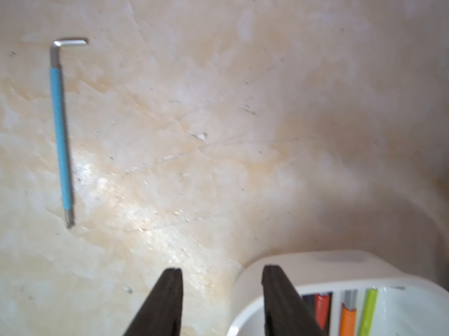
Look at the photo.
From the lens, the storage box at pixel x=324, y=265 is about 189 millimetres away.
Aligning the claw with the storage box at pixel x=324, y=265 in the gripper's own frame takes 80 millimetres to the right and 71 millimetres down.
